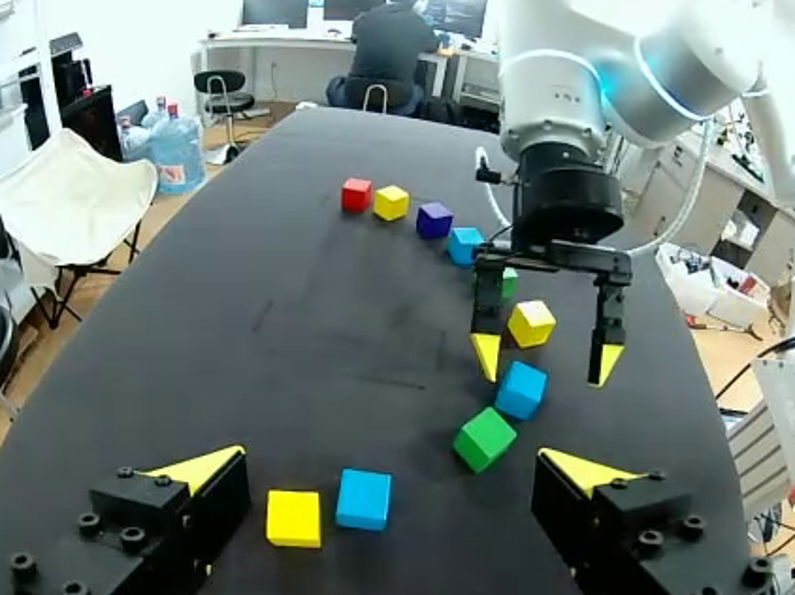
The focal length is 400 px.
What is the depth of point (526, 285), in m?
0.430
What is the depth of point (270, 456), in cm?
25.8
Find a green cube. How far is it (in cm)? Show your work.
Position in the image: (486, 434)
Edge pixels: (461, 458), (503, 422)
Apparent size = √((503 − 461)² + (458 − 422)²) = 55 px
True size ≈ 3.9 cm
Distance = focal length × true size / apparent size = 400 × 3.9 / 55 = 28.4 cm
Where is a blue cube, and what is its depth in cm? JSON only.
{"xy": [364, 494], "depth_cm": 22.1}
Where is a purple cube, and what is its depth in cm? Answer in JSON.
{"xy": [436, 221], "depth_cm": 45.3}
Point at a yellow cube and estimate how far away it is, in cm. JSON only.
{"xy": [292, 513], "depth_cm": 20.7}
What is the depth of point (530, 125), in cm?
27.9
